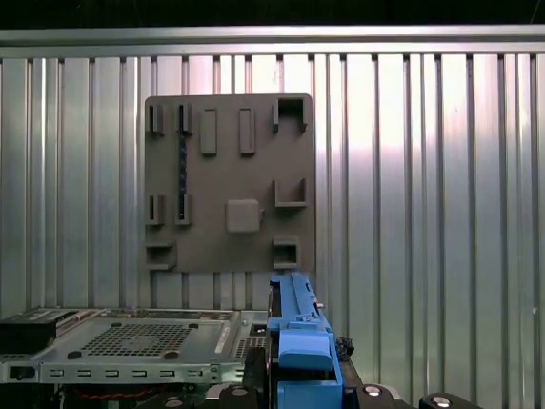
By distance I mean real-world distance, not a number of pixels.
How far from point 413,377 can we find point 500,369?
110 millimetres

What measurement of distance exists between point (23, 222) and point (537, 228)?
64.4 centimetres

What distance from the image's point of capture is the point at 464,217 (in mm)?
465

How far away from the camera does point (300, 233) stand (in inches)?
18.11

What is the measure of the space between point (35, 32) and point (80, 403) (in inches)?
17.67

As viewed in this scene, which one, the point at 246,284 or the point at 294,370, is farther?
the point at 246,284

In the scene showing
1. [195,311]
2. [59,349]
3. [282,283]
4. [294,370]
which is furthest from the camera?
[195,311]

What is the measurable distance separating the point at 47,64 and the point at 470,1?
1.353 m

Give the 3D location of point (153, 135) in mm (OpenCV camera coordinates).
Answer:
(-145, -84, 462)

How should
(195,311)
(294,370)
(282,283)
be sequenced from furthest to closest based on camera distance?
(195,311) → (282,283) → (294,370)

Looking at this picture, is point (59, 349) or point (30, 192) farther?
point (30, 192)

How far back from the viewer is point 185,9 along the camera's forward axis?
4.205 feet

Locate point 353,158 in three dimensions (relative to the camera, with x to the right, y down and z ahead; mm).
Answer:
(101, -57, 468)

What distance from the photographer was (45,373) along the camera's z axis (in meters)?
0.297

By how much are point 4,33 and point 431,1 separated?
1.279 meters

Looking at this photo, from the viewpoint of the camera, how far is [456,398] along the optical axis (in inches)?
4.16

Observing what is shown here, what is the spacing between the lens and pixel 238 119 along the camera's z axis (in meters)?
0.458

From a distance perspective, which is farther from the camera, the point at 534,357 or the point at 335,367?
the point at 534,357

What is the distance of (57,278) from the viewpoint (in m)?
0.469

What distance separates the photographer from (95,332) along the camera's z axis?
0.371 m

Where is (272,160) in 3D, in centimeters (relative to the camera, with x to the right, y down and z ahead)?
(0.0, -5.3, 45.8)

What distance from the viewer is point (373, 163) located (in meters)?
0.468

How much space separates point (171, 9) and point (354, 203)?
3.750 feet
